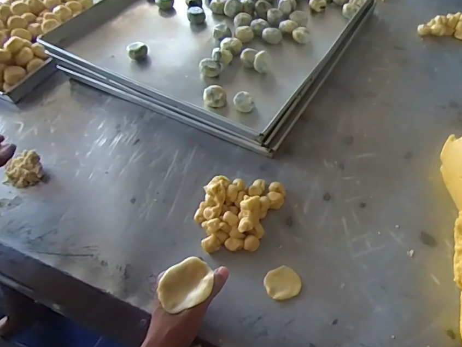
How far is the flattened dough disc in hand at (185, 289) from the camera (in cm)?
41.7
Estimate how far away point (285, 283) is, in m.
0.498
